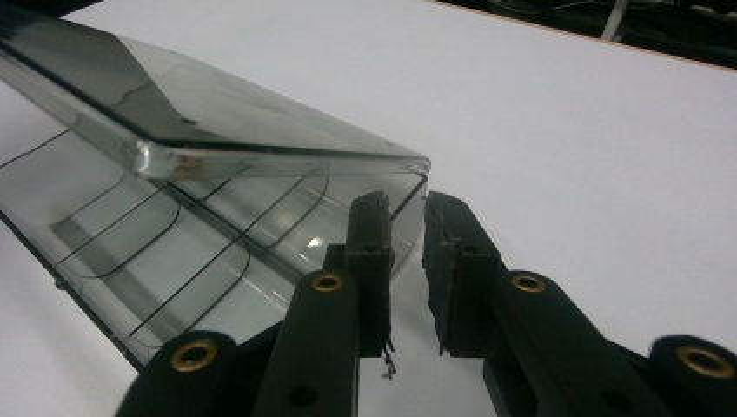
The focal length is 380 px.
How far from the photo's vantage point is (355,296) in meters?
0.068

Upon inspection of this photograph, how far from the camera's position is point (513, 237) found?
19.4cm

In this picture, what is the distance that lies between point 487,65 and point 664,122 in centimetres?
12.7

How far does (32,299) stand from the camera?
0.188 metres

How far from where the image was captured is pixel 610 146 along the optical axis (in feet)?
0.763

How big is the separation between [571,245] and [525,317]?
0.491ft

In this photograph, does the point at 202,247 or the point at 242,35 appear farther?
the point at 242,35

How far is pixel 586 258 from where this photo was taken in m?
0.184

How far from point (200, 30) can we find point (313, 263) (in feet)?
1.001

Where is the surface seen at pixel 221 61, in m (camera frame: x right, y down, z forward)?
(-0.127, -0.128, 0.327)

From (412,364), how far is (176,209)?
154 millimetres

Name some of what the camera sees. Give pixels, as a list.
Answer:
- lid (216, 112)

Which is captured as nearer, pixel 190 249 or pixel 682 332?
pixel 682 332

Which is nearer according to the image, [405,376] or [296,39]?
[405,376]

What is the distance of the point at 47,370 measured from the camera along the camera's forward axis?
165mm

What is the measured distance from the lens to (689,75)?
0.276 m

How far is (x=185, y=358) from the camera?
0.186 feet

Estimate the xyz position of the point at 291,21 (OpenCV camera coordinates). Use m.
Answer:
(-0.075, -0.183, 0.369)
